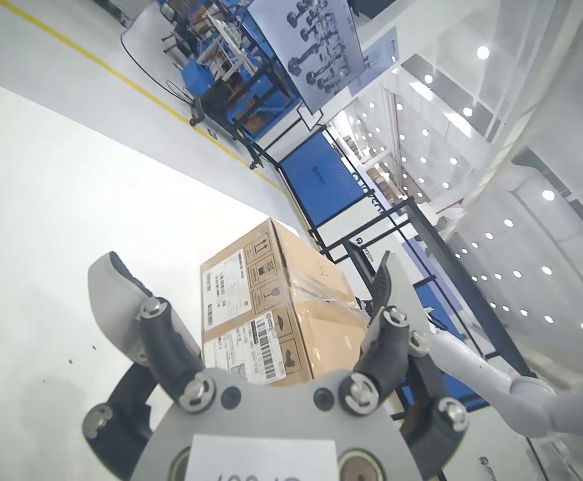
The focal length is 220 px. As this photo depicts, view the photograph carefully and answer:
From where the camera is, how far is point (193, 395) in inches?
2.03

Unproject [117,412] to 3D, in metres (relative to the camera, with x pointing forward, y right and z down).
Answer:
(0.067, -0.053, 0.056)

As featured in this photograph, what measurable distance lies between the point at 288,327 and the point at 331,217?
11.208ft

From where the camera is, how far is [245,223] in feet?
2.026

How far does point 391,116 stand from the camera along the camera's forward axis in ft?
15.332

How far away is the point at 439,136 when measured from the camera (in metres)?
4.398

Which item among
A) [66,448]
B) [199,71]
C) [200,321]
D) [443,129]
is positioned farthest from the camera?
[443,129]

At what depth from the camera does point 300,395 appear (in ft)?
0.180

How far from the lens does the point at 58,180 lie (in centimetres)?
26.2

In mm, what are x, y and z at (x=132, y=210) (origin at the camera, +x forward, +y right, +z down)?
(336, -230, -53)

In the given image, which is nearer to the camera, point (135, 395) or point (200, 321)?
point (135, 395)

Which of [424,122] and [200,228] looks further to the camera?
[424,122]

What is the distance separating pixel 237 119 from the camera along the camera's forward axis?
303.0cm

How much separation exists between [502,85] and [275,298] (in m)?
5.707

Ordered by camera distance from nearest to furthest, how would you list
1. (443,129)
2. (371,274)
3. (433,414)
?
1. (433,414)
2. (371,274)
3. (443,129)

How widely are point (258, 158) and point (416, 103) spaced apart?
147.58 inches

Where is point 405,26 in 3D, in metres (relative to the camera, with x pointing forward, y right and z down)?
(2.763, 1.763, -3.039)

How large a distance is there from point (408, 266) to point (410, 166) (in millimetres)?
3610

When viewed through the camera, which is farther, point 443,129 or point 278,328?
point 443,129

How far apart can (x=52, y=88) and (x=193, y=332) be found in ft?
5.298

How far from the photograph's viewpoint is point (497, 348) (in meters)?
0.904

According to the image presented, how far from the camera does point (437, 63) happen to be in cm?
383.7

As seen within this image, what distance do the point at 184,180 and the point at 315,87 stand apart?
2745 mm
